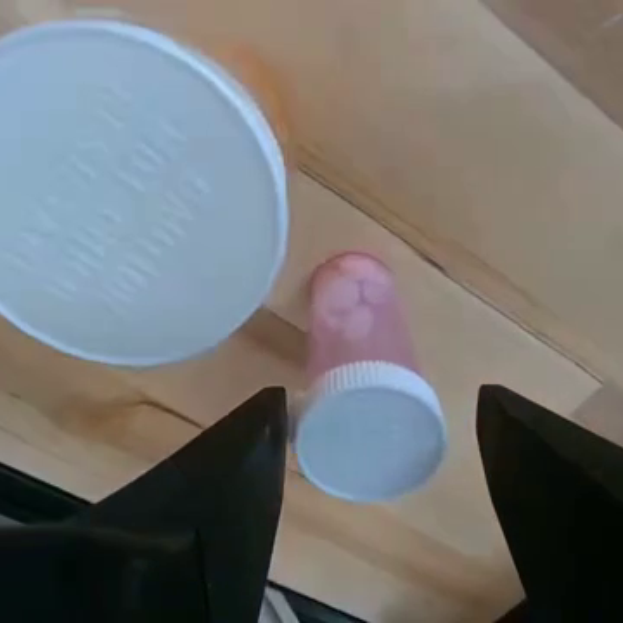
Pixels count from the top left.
Laterally, the white cap at pixel (367, 438) lies away from the gripper tips by 0.5 cm left.
